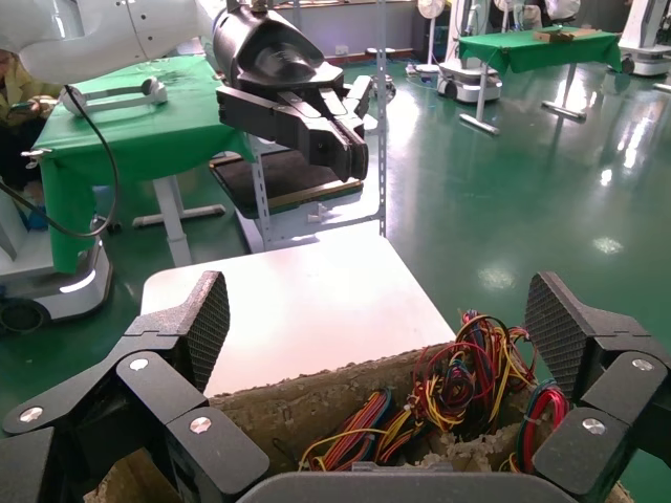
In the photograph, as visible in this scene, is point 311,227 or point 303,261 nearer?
point 303,261

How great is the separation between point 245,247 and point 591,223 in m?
1.796

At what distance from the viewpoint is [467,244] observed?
2.229m

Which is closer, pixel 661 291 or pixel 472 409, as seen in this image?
pixel 472 409

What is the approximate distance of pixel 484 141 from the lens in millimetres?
3349

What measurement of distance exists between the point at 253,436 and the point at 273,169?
1.749 m

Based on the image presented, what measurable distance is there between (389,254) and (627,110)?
149.16 inches

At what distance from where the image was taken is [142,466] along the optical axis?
0.423m

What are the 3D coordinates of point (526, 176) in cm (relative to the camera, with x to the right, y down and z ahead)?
(119.3, -46.7, 282.0)

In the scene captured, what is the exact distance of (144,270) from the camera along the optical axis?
2309 millimetres

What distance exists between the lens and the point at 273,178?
1.997 meters

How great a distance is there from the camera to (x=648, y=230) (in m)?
2.255

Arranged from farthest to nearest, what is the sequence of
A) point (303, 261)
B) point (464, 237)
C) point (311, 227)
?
1. point (464, 237)
2. point (311, 227)
3. point (303, 261)

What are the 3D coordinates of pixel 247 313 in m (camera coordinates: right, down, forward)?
(-0.181, 0.129, 0.949)

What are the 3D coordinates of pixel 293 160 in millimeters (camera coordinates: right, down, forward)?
(-198, -425, 2158)

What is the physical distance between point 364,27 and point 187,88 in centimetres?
407.9

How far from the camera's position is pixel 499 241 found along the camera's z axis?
7.345 ft

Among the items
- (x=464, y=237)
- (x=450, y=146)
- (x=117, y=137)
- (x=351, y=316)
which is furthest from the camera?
(x=450, y=146)

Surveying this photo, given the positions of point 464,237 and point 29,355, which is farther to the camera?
point 464,237

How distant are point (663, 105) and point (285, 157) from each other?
3.649 m

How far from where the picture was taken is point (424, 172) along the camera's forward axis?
294.2cm

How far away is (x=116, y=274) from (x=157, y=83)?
3.645ft

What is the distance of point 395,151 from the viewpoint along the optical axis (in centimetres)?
325.5
